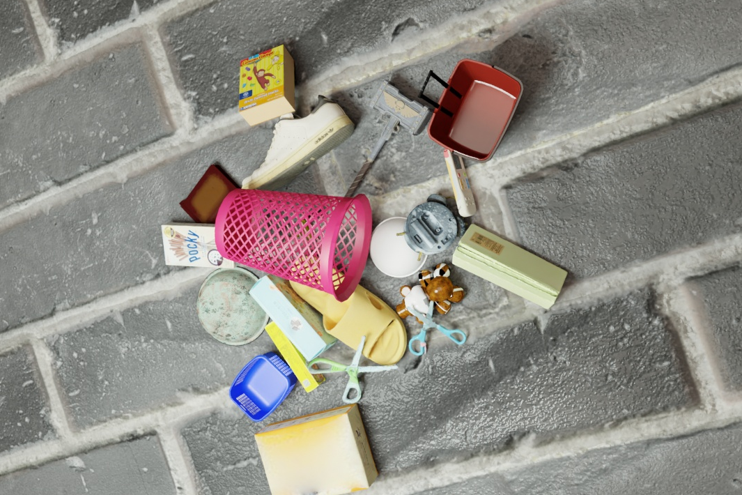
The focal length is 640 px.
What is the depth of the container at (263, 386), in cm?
121.5
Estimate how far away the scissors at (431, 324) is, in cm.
112.4
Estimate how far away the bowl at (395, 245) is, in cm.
114.1
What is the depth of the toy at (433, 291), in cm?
112.7
